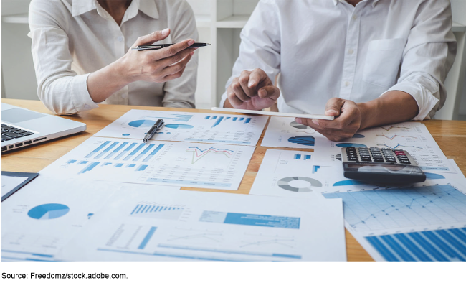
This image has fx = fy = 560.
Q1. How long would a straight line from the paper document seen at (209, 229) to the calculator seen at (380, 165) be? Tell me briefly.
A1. The distance is about 26.2 centimeters.

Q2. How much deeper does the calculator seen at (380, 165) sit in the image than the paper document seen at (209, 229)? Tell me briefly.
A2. Approximately 11.5 centimeters.

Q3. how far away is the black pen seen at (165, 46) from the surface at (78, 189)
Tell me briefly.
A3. Roughly 33.9 centimeters.

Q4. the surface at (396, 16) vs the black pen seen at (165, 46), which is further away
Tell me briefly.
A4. I think the surface at (396, 16).

